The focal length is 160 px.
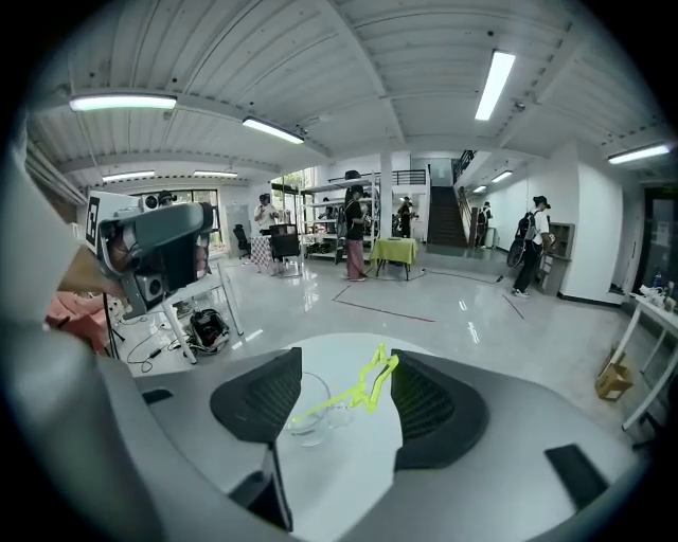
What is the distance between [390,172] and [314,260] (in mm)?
2932

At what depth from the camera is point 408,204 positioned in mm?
5516

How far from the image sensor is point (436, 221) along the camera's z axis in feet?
18.720

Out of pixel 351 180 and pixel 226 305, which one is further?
pixel 351 180

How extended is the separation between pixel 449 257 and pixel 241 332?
4.142 meters

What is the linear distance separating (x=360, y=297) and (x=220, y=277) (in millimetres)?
1706

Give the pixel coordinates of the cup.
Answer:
(308, 408)

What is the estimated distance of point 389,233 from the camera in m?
3.925

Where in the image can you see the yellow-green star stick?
[371, 382]

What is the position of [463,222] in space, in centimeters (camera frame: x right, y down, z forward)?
(476.5, -193.8, 524.1)

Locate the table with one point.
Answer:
[350,471]

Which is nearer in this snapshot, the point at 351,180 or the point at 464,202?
the point at 351,180

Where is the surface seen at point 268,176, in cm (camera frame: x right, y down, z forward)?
(-247.1, -325.1, 466.5)

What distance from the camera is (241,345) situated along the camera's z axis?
1.318 metres

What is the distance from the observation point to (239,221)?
17.189 feet

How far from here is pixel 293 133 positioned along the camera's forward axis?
7.249 feet

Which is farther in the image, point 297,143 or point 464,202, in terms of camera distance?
point 464,202

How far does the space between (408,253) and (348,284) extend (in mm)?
1127

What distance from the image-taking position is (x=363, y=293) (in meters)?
2.343

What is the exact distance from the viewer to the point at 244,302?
214.5 cm
